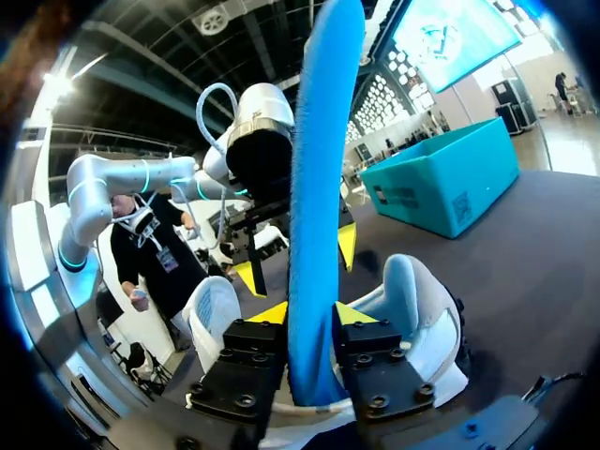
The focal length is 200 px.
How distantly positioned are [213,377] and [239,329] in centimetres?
2.8

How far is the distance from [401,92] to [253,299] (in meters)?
7.662

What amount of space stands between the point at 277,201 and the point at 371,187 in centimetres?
39.0

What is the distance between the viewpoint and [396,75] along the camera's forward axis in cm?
489.7

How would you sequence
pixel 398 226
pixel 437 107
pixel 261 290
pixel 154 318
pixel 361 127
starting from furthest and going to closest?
pixel 361 127 → pixel 437 107 → pixel 154 318 → pixel 398 226 → pixel 261 290

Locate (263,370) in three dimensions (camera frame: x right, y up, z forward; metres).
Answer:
(-0.019, -0.053, 0.059)

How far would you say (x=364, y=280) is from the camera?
0.324m

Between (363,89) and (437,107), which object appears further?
(363,89)

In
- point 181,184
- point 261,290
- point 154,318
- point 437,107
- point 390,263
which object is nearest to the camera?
point 390,263

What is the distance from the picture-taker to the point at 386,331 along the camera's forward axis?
73 millimetres

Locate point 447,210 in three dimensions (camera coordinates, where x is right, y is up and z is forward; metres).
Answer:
(0.210, 0.032, 0.257)

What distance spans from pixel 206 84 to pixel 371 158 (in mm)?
5928

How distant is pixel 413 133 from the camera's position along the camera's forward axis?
5724mm

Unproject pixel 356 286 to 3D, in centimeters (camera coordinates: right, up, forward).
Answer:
(7.4, -9.4, 32.0)

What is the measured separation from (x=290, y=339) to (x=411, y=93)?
7.650 metres

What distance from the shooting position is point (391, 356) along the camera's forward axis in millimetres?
60

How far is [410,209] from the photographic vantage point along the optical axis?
0.377 meters

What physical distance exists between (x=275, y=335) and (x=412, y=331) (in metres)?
0.068

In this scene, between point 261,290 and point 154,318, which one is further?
point 154,318

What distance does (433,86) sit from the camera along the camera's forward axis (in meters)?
1.036

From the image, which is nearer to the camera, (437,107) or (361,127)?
(437,107)

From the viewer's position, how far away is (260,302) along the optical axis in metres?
0.468

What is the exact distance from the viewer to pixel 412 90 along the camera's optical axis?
4823mm
